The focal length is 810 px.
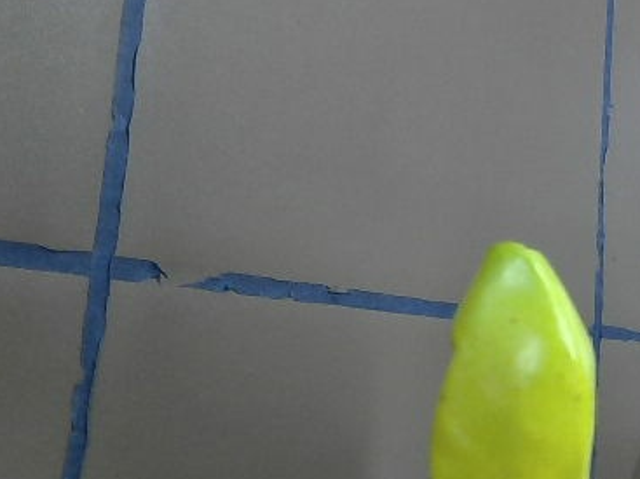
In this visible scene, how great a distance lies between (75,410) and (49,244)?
0.221 feet

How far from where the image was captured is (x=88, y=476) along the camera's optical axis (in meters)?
0.339

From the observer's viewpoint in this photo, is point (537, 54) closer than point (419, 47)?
No

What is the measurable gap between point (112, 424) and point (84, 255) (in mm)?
71

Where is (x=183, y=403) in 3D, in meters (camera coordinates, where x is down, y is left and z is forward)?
(0.073, 0.060, 0.368)

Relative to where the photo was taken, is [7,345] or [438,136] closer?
[7,345]

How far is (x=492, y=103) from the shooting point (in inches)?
20.59

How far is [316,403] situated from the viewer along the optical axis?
417 mm

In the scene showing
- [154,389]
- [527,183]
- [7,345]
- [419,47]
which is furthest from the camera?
[527,183]

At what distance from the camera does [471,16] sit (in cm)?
51.3

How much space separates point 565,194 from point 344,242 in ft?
0.725

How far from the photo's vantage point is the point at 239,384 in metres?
0.388

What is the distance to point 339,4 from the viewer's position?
1.437 ft

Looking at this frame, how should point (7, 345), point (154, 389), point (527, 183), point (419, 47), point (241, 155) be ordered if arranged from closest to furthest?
point (7, 345) → point (154, 389) → point (241, 155) → point (419, 47) → point (527, 183)

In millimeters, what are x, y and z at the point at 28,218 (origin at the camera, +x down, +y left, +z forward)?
(-8, 113, 327)

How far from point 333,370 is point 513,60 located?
0.836 feet

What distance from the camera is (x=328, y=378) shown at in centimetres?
42.4

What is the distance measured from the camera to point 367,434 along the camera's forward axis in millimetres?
440

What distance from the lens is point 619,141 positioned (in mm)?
631

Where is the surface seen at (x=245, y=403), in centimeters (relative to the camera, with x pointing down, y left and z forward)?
(7.7, 3.5, 39.0)

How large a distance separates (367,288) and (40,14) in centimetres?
21.2

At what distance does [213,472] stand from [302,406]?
0.188 ft
